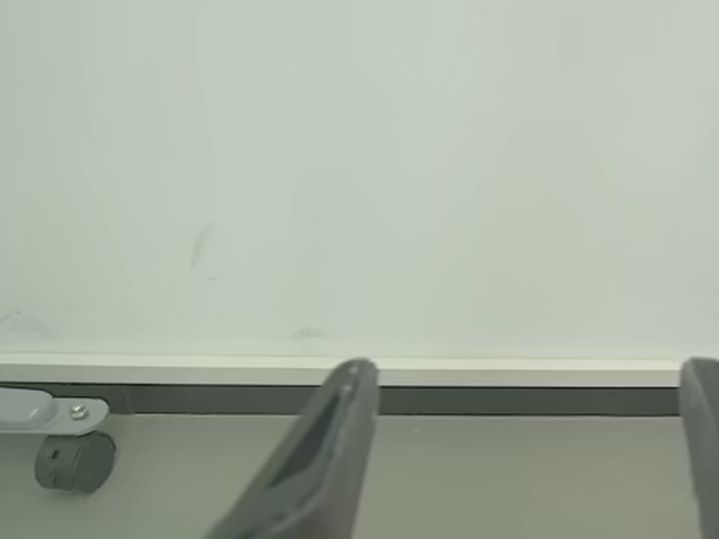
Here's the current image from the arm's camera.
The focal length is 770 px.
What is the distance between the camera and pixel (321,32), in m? 0.584 m.
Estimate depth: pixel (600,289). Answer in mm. 650 mm.
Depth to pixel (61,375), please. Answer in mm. 760 mm.
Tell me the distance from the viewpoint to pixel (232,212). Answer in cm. 66.7 cm.
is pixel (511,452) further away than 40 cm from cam Yes.
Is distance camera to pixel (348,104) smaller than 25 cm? No.
